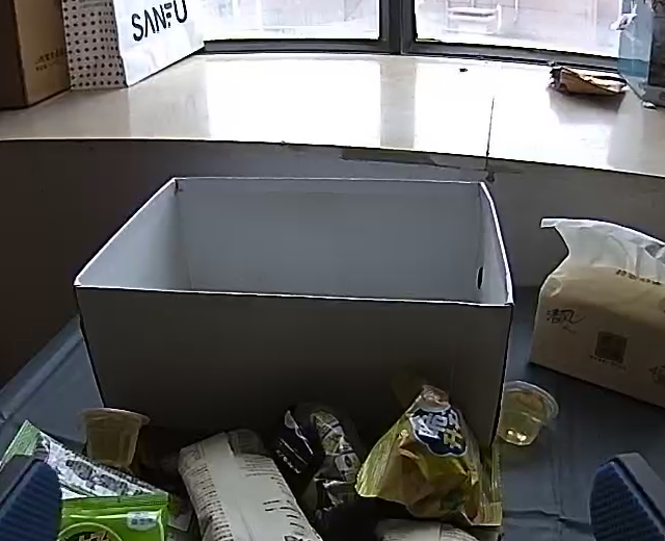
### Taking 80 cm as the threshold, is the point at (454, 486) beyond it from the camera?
No

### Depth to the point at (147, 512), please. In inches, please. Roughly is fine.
Approximately 12 in

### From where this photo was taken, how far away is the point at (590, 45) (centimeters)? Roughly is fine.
Approximately 102 cm

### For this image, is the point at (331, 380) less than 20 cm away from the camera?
No

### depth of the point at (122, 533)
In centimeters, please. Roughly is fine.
Approximately 30 cm

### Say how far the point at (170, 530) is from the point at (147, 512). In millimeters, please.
Approximately 37 mm

